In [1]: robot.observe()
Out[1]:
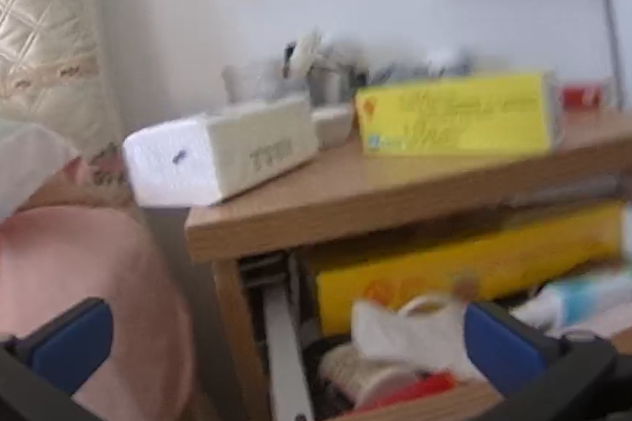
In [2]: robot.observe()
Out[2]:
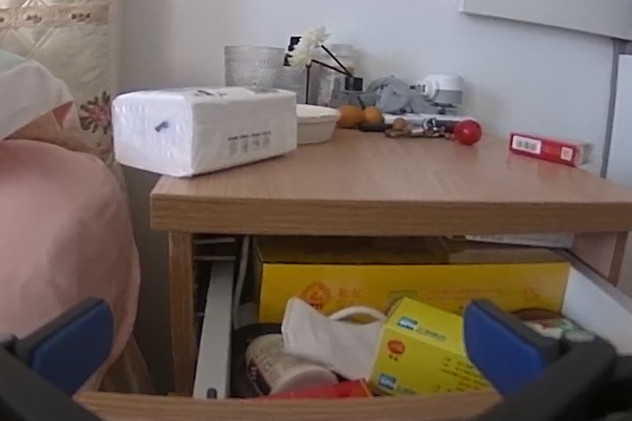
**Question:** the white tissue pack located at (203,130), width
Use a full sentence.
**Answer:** A gripper closing on the white tissue pack located at (203,130) needs an opening of about 0.060 meters.

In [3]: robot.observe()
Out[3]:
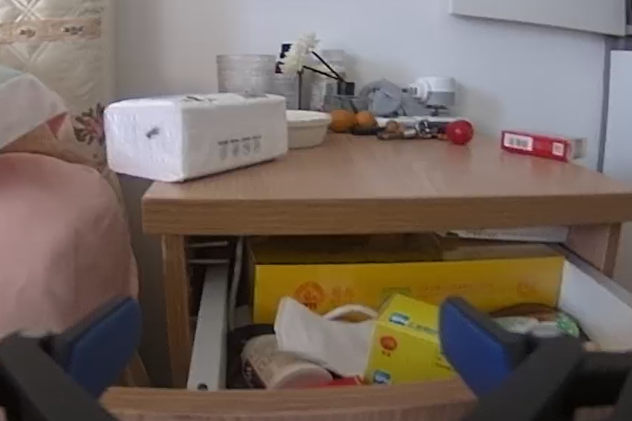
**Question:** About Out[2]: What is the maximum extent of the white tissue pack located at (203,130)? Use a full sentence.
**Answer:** The true length of the white tissue pack located at (203,130), not its pixel size, is 0.155 meters.

